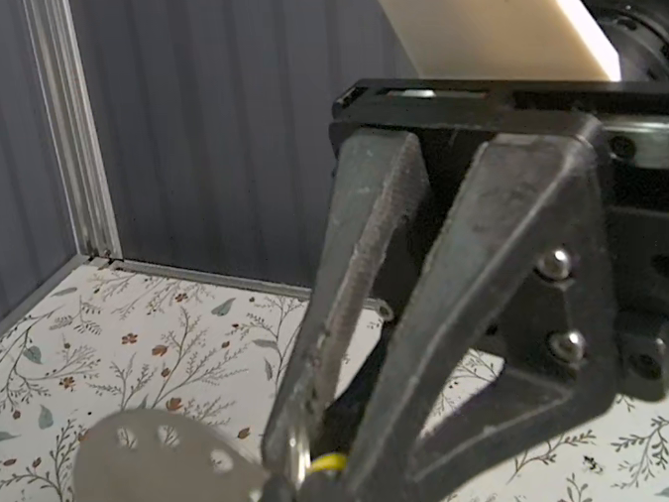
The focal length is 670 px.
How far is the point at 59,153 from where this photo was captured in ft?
2.623

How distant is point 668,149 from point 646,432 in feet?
1.548

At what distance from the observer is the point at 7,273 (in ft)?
2.467

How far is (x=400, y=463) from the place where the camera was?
0.447 feet

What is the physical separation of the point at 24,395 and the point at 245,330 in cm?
21.1

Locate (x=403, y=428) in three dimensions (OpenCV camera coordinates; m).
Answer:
(0.012, 0.030, 0.134)

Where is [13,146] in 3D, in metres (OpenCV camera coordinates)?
(-0.365, -0.112, 0.727)

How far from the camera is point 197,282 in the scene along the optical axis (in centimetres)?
75.8

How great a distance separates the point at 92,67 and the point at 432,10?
27.25 inches

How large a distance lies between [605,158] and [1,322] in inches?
28.42

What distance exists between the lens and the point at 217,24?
67.6 cm

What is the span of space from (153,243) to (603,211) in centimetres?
76.5

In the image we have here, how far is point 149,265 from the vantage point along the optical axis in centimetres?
82.8

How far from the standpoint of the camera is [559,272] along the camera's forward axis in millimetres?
150

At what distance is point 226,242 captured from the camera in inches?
32.24

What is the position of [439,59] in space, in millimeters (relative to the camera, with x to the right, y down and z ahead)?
(28, -48, 175)

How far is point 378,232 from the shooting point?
154mm

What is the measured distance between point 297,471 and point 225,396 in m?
0.501
